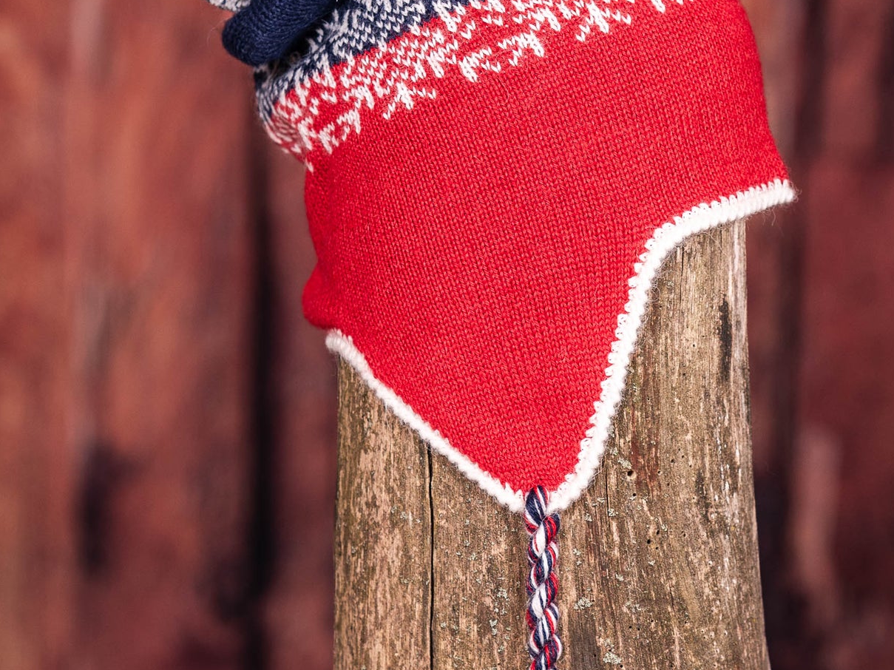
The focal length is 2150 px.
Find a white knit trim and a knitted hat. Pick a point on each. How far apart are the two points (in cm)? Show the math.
White knit trim: pixel (615, 357), depth ≈ 93.0 cm
Knitted hat: pixel (472, 168), depth ≈ 92.9 cm
Gap in the image plane ≈ 10.3 cm
Depth gap = 93.0 − 92.9 = 0.1 cm
Total distance = √(gap in the image plane² + depth gap²) = √(10.3² + 0.1²) = 10.3 cm
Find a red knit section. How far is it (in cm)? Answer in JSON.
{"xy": [530, 222], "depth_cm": 92.8}
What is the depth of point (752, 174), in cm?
95.4
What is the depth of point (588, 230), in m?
0.926
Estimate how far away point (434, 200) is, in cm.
93.5
